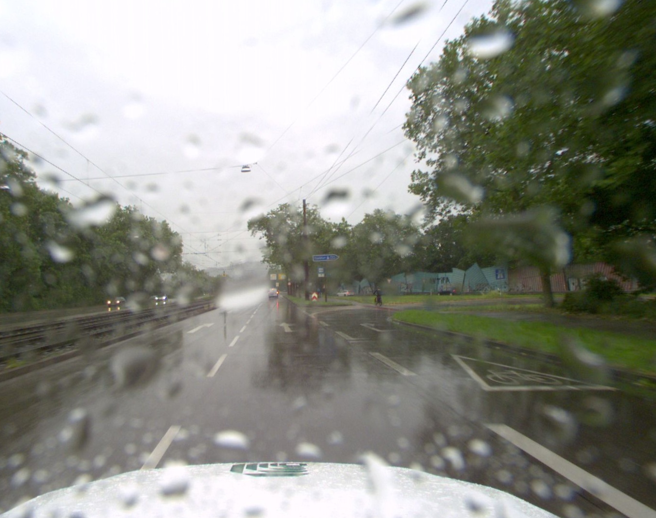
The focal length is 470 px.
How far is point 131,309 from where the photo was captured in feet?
126

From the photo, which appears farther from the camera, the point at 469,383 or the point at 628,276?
the point at 628,276

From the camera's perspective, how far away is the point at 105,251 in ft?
218

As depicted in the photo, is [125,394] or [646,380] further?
[646,380]

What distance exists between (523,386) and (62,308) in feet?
198

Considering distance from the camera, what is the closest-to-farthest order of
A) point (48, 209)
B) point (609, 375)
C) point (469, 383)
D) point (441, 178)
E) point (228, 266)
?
point (469, 383)
point (609, 375)
point (441, 178)
point (228, 266)
point (48, 209)

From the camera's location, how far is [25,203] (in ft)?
123

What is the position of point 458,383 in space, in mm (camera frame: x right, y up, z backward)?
(1992, -1977, -7742)

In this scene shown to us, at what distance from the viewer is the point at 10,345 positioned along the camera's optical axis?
1211cm

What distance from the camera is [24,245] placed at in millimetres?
45339

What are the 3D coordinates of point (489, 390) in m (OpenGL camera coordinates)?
(2.35, -1.97, -7.37)

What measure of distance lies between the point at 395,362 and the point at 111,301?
75.6m

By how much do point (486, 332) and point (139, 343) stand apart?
10.2 meters

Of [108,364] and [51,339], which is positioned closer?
[108,364]

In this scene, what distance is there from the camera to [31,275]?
4360 cm

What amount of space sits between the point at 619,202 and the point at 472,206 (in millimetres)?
12474

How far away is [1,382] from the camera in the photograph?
7.16 m

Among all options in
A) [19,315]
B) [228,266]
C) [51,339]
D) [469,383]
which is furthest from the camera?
[228,266]

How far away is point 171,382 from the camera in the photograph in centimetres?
734

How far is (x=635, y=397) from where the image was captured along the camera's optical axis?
22.9 feet

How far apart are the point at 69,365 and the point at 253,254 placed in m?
35.7

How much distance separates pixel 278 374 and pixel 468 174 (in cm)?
1892

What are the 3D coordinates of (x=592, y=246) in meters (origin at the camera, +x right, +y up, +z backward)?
(14.07, 0.57, -28.12)
